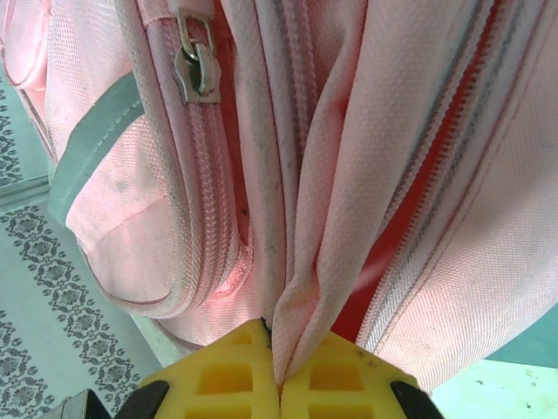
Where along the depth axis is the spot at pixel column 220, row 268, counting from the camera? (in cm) About 10.5cm.
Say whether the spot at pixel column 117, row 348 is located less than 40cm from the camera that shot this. No
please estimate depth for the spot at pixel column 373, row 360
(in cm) Approximately 7.0cm.
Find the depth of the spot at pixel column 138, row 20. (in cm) 7.8cm from the camera.
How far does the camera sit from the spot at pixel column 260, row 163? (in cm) Depth: 8.1cm.
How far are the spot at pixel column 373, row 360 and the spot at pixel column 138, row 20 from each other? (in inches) Roughly 3.6in.
